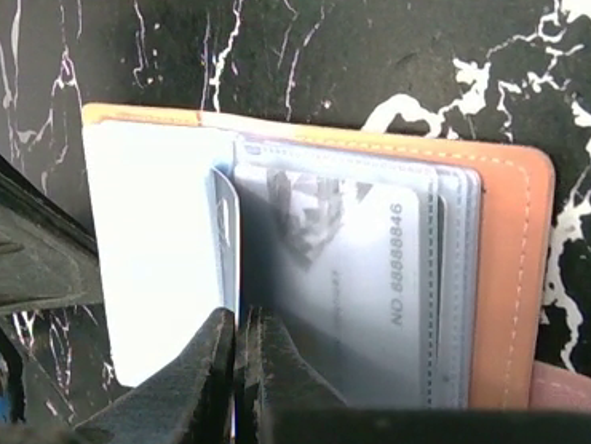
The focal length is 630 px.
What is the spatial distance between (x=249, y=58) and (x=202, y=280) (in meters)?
0.063

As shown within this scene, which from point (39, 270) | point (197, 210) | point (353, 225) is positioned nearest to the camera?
point (353, 225)

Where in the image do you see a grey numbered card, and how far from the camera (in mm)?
[363, 273], 133 mm

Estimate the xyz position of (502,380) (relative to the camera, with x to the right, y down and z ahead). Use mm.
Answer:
(40, 31, 122)

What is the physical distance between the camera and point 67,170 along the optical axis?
0.815 feet

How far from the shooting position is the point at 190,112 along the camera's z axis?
18.0 centimetres

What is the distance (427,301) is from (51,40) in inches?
7.11

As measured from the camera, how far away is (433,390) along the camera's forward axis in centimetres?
12.8

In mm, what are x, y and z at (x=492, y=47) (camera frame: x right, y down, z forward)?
(35, -31, 113)

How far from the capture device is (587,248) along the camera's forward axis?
0.108 m

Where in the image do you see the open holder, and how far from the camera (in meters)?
(505, 273), 0.117 meters

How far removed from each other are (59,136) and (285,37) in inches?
5.32

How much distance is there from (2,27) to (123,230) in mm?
132

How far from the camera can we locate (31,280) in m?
0.215

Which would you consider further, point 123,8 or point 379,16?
point 123,8

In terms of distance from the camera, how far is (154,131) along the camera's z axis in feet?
0.570

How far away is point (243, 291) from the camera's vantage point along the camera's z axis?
15.8 centimetres

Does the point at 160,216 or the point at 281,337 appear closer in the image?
the point at 281,337

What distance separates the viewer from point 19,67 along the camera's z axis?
0.261m
